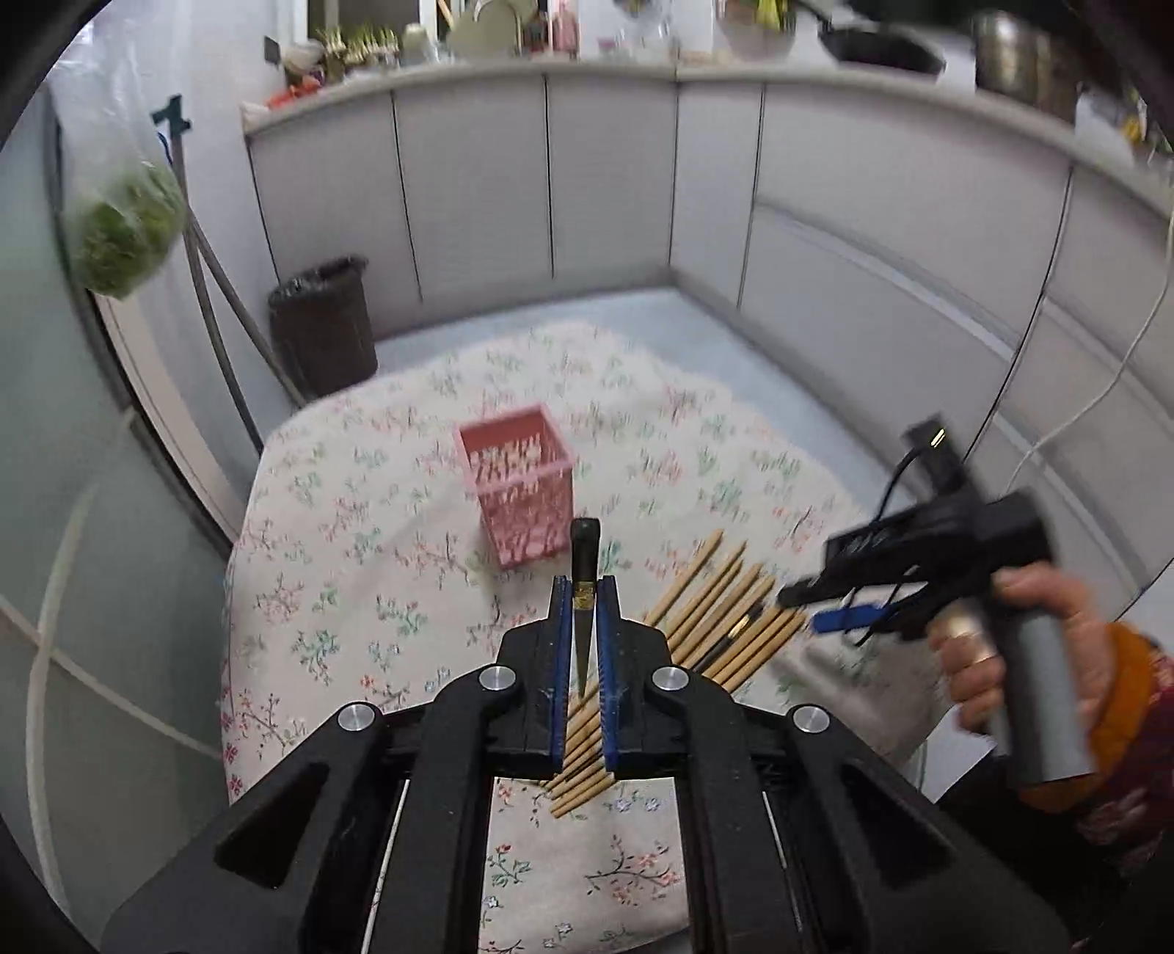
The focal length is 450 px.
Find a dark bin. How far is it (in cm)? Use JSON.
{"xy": [323, 331], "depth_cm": 90.4}
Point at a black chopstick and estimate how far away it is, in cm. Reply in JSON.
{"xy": [585, 558], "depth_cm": 12.2}
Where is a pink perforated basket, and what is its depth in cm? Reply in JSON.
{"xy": [518, 500], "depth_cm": 31.2}
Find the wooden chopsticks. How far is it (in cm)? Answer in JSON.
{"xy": [720, 610], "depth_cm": 33.1}
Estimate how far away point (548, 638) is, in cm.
9.1
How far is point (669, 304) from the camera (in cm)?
134.7
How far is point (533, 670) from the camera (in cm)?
8.2
